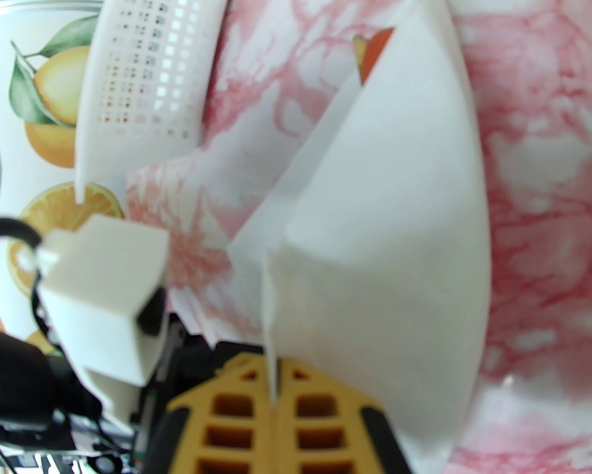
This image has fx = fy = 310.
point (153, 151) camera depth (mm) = 213
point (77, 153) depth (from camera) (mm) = 157
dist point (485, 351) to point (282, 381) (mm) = 75
